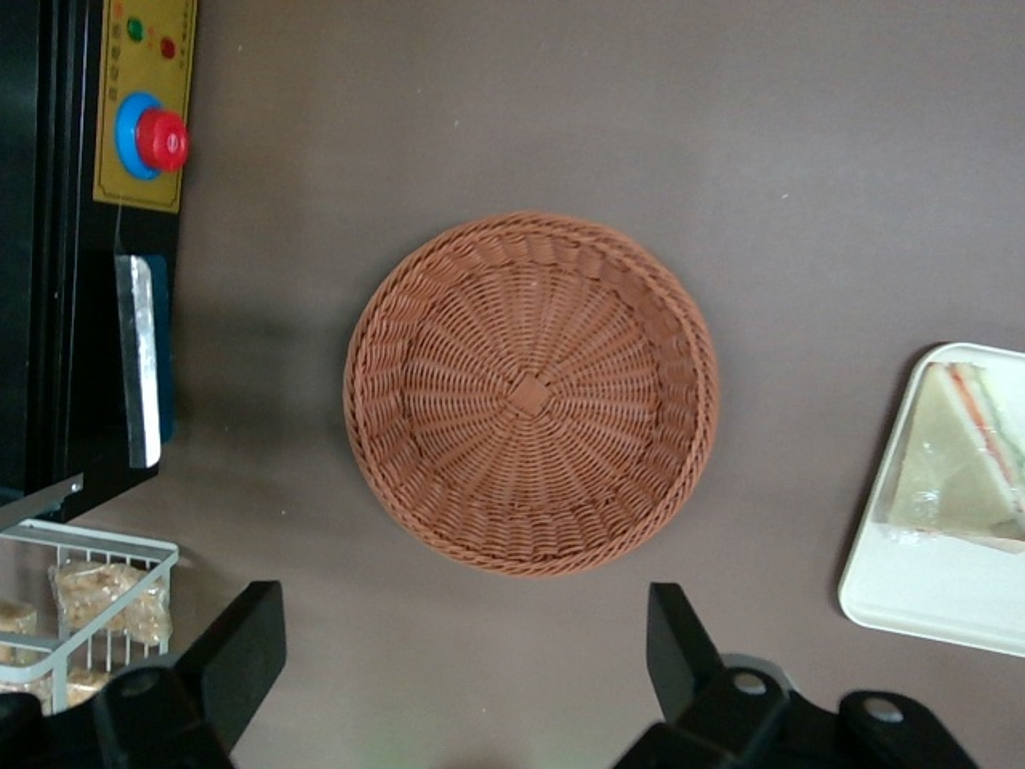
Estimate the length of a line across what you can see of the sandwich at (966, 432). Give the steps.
True span ≈ 13.9 cm
Edge pixels: (955, 532), (974, 366)
Span in the image = √((974 − 955)² + (532 − 366)²) = 167 px
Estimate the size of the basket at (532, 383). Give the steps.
True span ≈ 29.0 cm
Edge pixels: (345, 394), (718, 394)
Span in the image = 718 − 345 = 373 px
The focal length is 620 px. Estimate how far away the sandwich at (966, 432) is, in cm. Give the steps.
Distance from the camera = focal length × true span ÷ span in the image = 620 × 13.9 ÷ 167 = 51.6 cm
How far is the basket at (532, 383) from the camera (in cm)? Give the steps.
Distance from the camera = focal length × true span ÷ span in the image = 620 × 29.0 ÷ 373 = 48.2 cm
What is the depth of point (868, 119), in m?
0.474
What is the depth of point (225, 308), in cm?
54.0
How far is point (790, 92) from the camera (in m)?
0.473
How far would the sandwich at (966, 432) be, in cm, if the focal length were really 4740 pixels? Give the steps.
Distance from the camera = focal length × true span ÷ span in the image = 4740 × 13.9 ÷ 167 = 394.5 cm
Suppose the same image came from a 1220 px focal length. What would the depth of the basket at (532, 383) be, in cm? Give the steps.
Distance from the camera = focal length × true span ÷ span in the image = 1220 × 29.0 ÷ 373 = 94.9 cm
